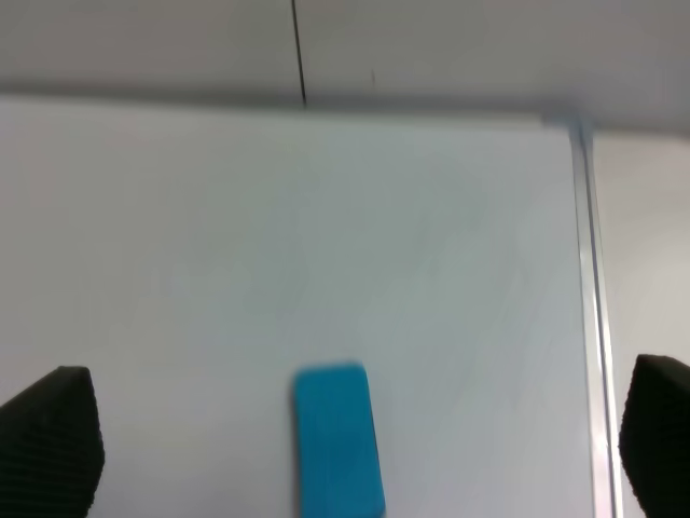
i need the depth for the spot at pixel 671,212
In cm, please.
It's 64.1 cm away.
What distance separates the spot at pixel 370,227 from the camera (cm)?
It's roughly 61.7 cm from the lens.
What is the Euclidean distance between the spot at pixel 602,467 and the spot at pixel 120,153 (cm)?
The distance is about 50.3 cm.
Which of the spot at pixel 602,467 or the spot at pixel 342,160 is the shorter distance from the camera?
Looks like the spot at pixel 602,467.
Now find how far the spot at pixel 370,227 is from the spot at pixel 342,160. In cm, please.
It comes to 10.3 cm.
quick check: the spot at pixel 120,153 or the spot at pixel 215,343 closer to cam?
Looks like the spot at pixel 215,343.
Work out how far the spot at pixel 92,86 is from the camera's viewpoint. In cm, please.
The camera is 66.3 cm from the spot at pixel 92,86.
Compute the norm of the vector from the spot at pixel 215,343 to the spot at pixel 92,86. In cm, please.
Roughly 31.8 cm.
